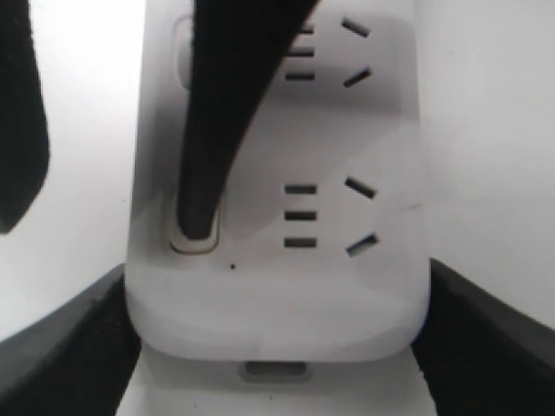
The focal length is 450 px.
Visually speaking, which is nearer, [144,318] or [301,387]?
[144,318]

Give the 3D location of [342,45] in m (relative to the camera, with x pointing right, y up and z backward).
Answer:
(0.016, 0.041, -0.112)

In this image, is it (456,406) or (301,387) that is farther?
(301,387)

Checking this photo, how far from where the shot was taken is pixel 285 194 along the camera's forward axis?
0.107 meters

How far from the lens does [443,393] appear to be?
10.4cm

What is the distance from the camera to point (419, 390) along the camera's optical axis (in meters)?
0.129

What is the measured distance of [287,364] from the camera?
0.421ft

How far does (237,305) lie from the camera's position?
0.101 meters

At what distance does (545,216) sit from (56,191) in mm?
151

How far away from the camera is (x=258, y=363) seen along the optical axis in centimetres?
12.9

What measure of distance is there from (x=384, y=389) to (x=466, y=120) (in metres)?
0.086

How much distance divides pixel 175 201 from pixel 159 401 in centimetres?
5.9

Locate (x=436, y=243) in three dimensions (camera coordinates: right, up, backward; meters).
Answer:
(0.049, -0.011, -0.139)

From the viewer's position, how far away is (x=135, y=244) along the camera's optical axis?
0.105m

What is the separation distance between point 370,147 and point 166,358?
3.18 inches

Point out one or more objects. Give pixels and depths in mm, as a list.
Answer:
- end switch (195, 241): 105 mm
- power strip (282, 294): 102 mm

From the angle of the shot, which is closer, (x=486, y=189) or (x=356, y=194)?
(x=356, y=194)

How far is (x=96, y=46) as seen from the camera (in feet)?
0.484
